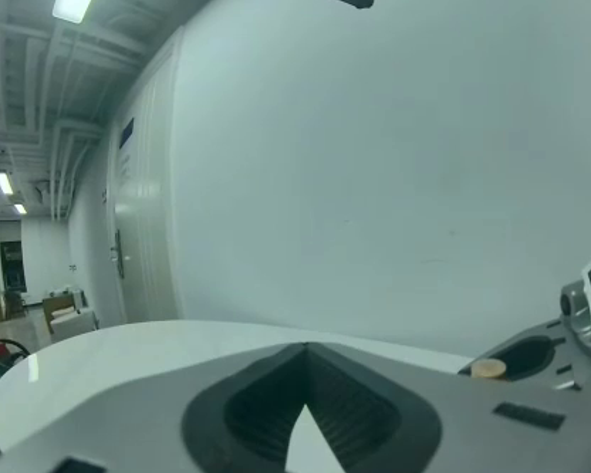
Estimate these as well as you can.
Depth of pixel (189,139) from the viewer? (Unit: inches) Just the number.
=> 25.9
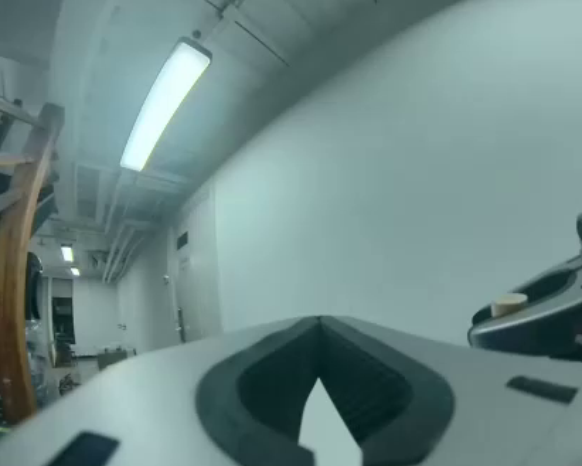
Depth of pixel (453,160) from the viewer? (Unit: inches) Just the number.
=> 20.3
